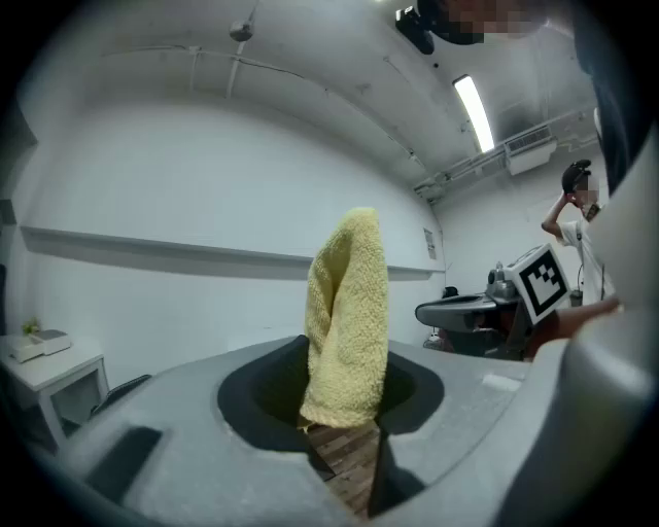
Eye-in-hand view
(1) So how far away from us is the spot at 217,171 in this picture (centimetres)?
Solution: 84.2 cm
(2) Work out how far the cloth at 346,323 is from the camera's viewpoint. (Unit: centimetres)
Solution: 8.2 cm
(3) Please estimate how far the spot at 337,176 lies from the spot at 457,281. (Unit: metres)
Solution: 3.033 m
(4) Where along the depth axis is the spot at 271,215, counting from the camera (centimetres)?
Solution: 101.2 cm
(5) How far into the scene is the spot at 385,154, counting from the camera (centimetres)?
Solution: 200.8 cm
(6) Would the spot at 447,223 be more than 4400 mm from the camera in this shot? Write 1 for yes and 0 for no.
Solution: 0
